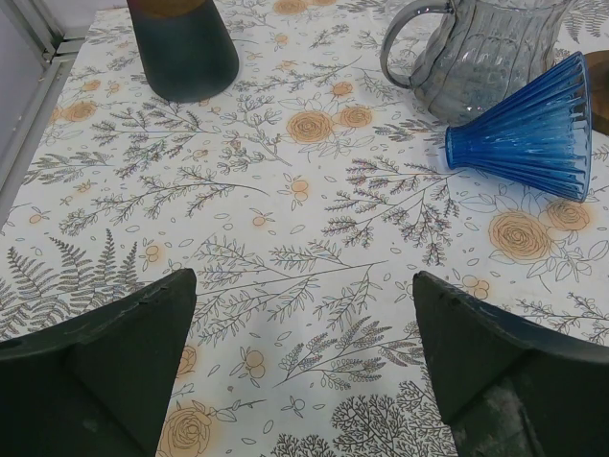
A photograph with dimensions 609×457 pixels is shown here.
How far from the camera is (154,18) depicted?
292 mm

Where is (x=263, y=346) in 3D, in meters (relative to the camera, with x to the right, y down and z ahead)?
(-0.025, 0.070, 0.223)

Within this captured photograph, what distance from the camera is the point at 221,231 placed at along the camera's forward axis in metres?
0.270

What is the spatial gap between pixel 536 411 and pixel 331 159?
24.8 cm

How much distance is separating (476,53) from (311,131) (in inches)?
5.29

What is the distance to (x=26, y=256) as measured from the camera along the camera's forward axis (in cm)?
27.1

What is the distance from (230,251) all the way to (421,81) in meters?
0.200

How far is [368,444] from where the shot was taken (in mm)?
192

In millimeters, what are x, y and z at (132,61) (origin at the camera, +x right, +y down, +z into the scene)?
(-181, -176, 394)

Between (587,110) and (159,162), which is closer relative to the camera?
(587,110)

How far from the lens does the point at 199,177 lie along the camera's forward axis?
0.300 metres

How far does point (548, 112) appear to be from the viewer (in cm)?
24.1

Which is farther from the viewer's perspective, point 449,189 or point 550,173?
point 449,189

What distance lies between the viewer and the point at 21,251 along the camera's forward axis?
0.897 ft

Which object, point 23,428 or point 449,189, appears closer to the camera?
point 23,428

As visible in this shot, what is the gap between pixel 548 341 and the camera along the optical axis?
7.9cm

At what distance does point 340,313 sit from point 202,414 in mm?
97

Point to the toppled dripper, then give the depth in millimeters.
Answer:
[526, 128], 248 millimeters
